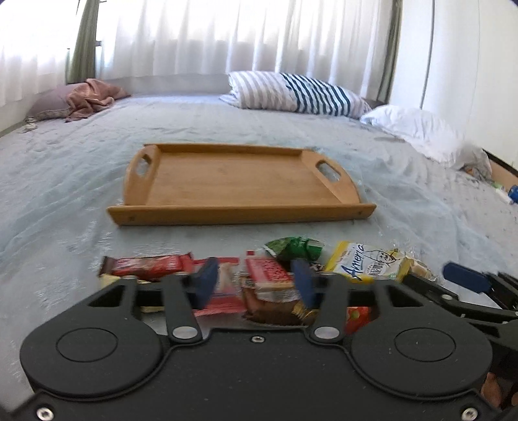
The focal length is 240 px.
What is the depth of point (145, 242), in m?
0.25
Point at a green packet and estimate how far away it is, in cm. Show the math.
Location: (296, 247)
Edge pixels: (263, 248), (322, 250)
Apparent size = √((322 - 263)² + (250 - 248)²) = 59 px
Actual size ≈ 6.4 cm
Depth = focal length × actual size / apparent size = 240 × 6.4 / 59 = 26.0 cm
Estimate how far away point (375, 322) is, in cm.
6.0
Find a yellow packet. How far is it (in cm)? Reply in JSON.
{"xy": [365, 262], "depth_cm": 21.5}
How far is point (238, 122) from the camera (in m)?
0.85
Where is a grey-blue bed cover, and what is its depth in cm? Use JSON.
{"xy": [65, 194], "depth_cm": 27.7}
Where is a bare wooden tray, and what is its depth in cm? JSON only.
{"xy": [241, 212], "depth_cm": 29.7}
